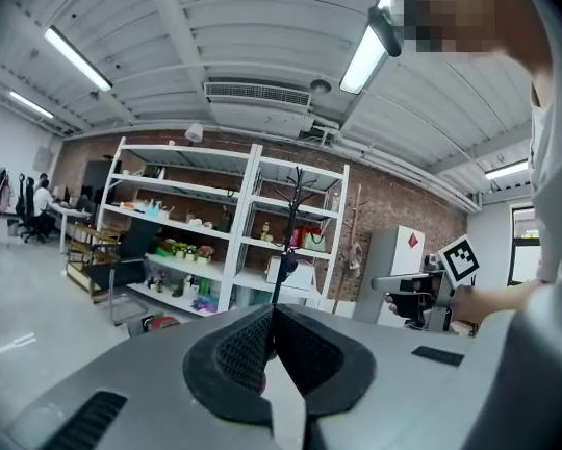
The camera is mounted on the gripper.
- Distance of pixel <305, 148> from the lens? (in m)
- Pixel <305, 148> sits about 2.353m away.
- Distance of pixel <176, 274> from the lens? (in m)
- Pixel <176, 274> sits about 1.954m away.
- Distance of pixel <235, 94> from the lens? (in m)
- Pixel <235, 94> sits about 1.532m away.
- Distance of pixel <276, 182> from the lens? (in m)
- Pixel <276, 182> sits about 2.207m away.
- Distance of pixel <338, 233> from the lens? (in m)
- Pixel <338, 233> sits about 1.578m away.
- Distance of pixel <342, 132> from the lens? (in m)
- Pixel <342, 132> sits about 2.026m away.
